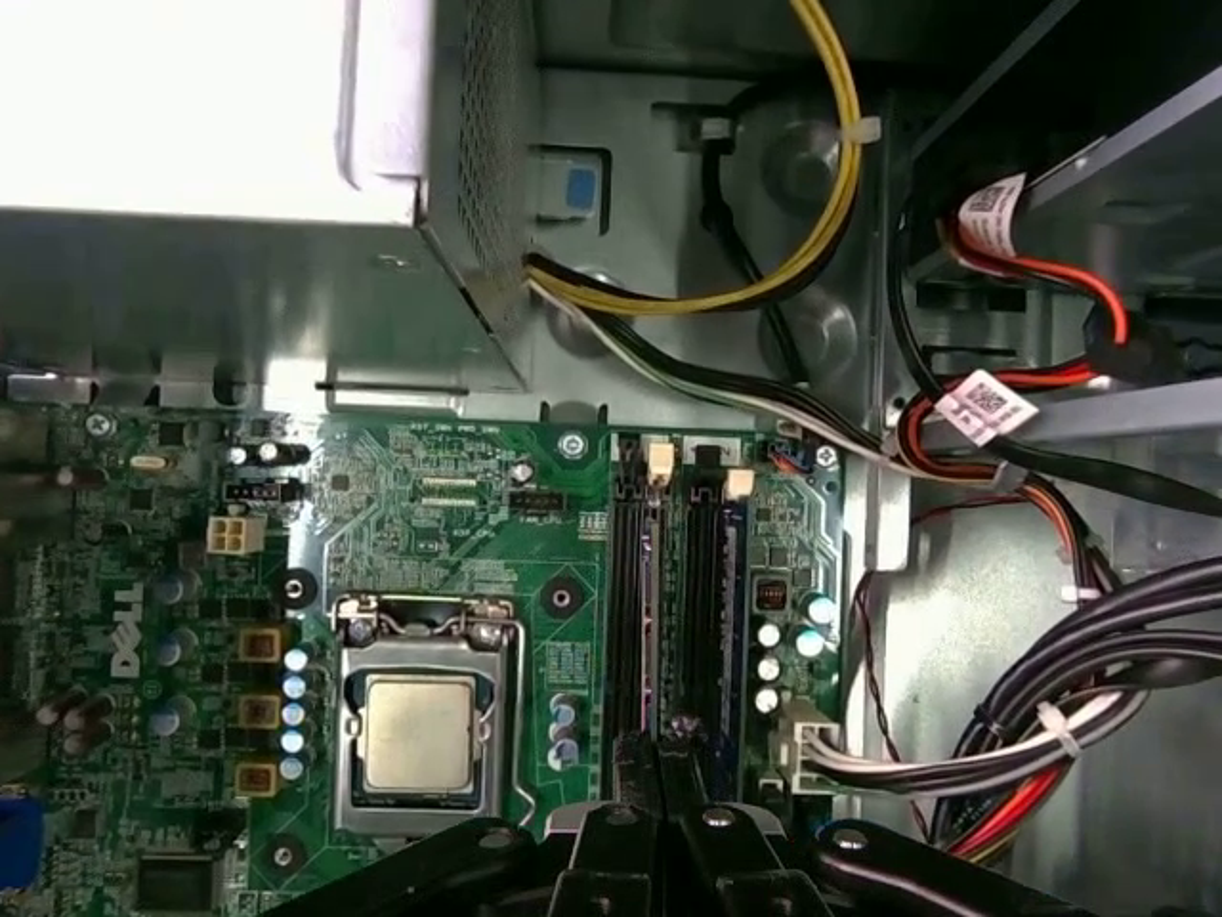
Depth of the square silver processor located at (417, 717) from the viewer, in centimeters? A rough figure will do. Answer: 21 centimeters
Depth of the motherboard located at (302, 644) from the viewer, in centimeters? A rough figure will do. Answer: 21 centimeters
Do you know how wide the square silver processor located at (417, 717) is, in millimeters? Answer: 31 millimeters
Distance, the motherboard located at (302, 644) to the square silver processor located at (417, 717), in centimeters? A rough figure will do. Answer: 4 centimeters
